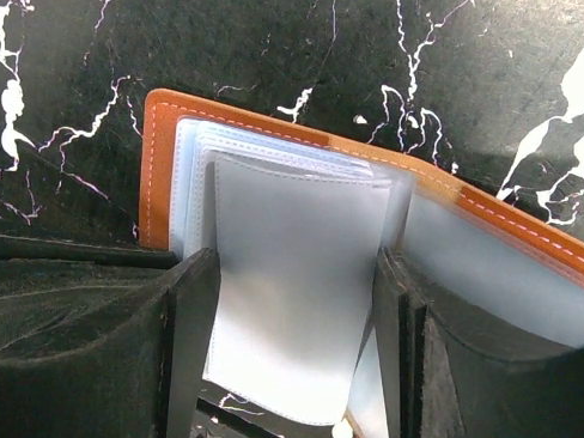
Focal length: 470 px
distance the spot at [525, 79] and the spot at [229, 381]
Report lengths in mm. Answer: 143 mm
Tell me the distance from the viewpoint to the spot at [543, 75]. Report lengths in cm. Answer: 12.0 cm
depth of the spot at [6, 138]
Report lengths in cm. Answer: 17.3 cm
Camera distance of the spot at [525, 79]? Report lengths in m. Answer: 0.122 m
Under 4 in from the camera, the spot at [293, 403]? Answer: No
